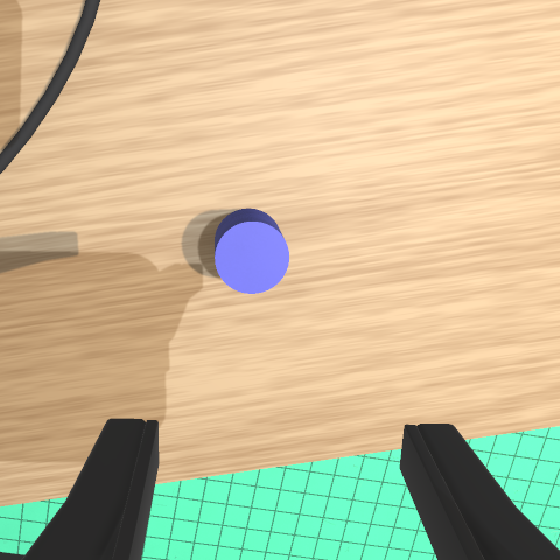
Between the cylinder near <250, 251> and pixel <207, 16>, the end-of-arm tool is nearest to the cylinder near <250, 251>.
In this camera frame, the fingers aim at pixel <29, 488> once they move down.
Relative to my fingers, pixel <29, 488> is on my left.
The gap between the jaw tips and pixel <345, 558> is about 28.6 cm.
The axial distance from the jaws to pixel <29, 488> is 19.3 cm.
